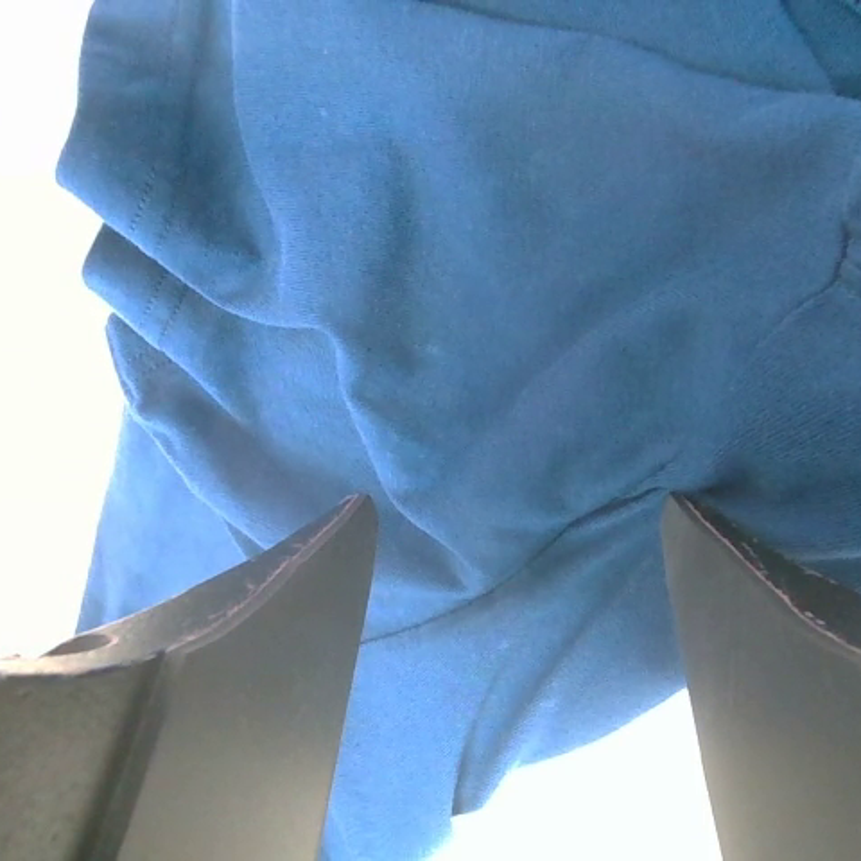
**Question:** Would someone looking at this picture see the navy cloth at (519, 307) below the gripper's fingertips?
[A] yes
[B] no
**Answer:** B

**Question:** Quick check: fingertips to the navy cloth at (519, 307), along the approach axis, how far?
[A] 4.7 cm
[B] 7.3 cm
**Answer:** A

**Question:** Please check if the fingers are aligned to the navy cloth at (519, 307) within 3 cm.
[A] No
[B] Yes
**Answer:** B

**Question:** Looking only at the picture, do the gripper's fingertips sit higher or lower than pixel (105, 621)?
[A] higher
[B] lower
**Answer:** A

